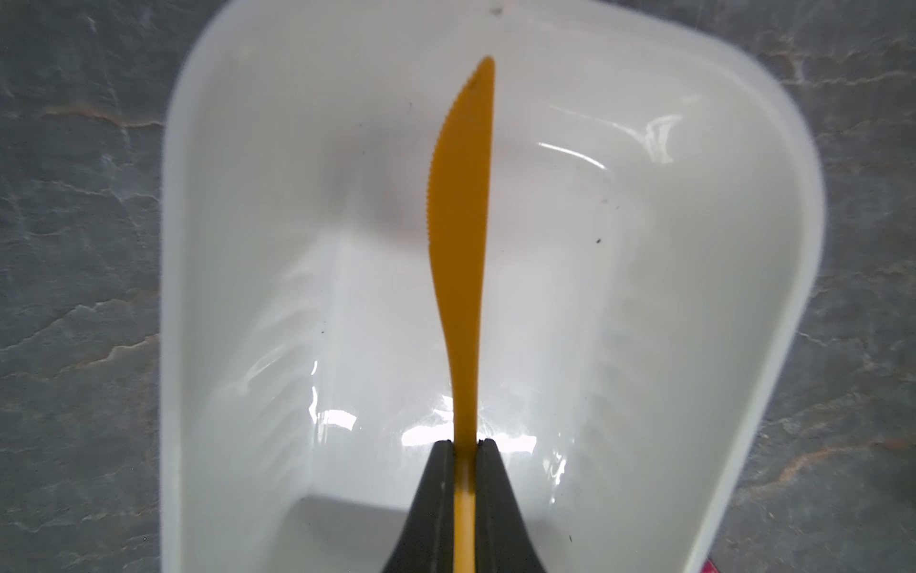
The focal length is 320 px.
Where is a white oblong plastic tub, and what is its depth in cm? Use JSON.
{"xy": [669, 344], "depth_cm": 12.0}
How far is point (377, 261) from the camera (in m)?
0.143
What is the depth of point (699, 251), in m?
0.111
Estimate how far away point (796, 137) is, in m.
0.077
